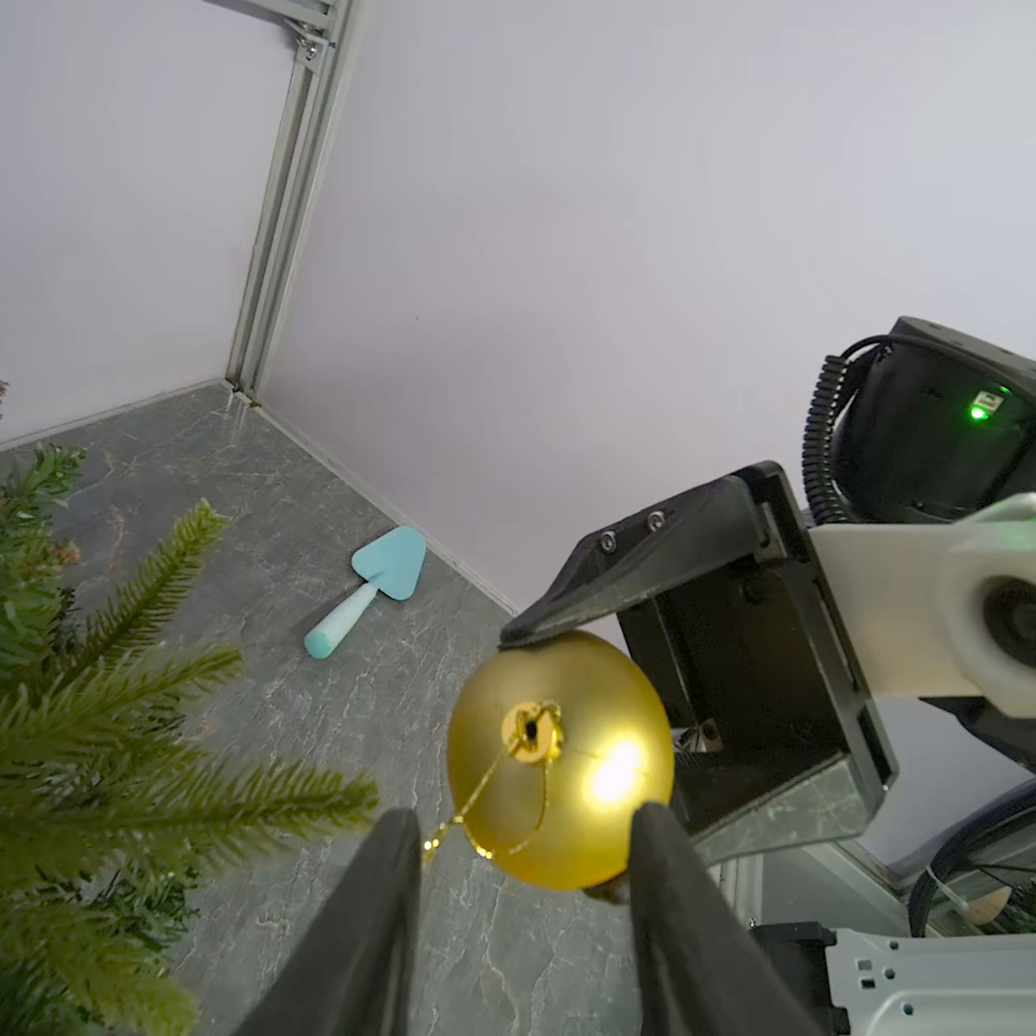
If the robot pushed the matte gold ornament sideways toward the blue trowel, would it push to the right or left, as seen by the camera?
left

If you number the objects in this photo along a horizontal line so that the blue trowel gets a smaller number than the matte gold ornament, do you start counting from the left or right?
left

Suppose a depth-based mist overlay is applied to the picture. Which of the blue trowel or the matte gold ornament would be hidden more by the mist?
the blue trowel

